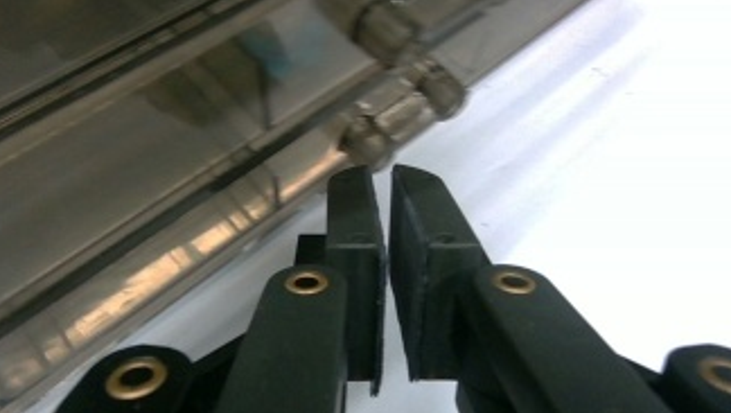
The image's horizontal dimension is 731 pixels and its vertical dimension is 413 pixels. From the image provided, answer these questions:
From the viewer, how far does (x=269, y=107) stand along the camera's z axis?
0.296 ft

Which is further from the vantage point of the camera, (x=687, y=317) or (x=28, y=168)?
(x=687, y=317)

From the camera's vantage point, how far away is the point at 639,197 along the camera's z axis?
0.147m

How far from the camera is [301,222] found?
123 mm

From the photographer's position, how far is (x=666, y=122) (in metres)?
0.161

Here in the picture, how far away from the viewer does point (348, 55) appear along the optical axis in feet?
0.312

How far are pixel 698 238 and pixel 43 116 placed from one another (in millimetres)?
160

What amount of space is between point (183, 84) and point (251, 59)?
0.039 ft

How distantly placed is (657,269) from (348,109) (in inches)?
3.85

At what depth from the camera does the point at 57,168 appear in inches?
2.62

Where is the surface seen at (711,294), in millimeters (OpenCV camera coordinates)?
(94, 24, 135)

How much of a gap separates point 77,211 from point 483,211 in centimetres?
10.1

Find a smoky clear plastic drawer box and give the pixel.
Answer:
(93, 163)

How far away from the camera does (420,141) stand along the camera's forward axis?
0.480ft

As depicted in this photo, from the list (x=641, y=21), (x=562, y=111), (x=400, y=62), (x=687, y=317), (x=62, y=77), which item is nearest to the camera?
(x=62, y=77)

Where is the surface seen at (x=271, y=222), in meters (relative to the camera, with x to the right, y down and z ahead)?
(-0.024, 0.004, 0.124)

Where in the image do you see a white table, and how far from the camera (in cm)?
(657,163), 15.3 cm

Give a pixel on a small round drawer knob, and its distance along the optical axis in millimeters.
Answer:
(371, 134), 110 millimeters

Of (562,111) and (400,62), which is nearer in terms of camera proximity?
(400,62)

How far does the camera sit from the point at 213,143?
0.086 meters
